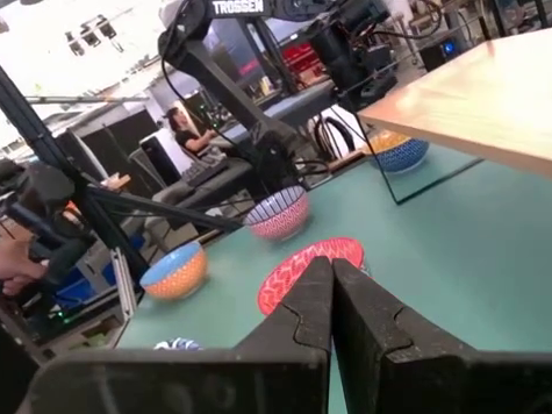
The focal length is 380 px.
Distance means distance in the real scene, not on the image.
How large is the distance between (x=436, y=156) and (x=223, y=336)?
44.3 cm

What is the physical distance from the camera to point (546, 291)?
276mm

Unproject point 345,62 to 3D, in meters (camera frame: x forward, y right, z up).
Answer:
(0.633, 0.120, 0.248)

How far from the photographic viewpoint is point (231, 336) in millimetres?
459

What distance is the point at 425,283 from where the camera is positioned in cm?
35.9

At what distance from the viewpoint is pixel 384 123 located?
1.306ft

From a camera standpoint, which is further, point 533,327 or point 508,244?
point 508,244

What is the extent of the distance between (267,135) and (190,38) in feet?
0.753

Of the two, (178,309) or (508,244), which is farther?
(178,309)

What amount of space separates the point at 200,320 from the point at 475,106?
44.3 centimetres

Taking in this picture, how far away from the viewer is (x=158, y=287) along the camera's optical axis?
24.55 inches

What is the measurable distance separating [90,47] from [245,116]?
134.16 inches

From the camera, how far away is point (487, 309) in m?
0.290

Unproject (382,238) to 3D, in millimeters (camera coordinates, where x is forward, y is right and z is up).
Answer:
(477, 139, -41)

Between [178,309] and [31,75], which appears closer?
[178,309]

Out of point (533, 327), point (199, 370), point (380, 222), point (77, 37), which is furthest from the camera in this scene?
point (77, 37)

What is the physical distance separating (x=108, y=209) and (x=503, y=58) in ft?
2.481

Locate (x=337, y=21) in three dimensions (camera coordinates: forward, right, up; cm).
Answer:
(61.3, 10.3, 30.7)

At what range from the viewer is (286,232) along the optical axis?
62.8 centimetres

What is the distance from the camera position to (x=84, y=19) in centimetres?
338.3

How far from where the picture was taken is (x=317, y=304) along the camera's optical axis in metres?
0.073

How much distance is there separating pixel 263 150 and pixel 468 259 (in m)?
0.480

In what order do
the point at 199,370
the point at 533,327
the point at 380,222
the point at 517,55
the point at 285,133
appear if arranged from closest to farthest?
the point at 199,370 < the point at 533,327 < the point at 517,55 < the point at 380,222 < the point at 285,133
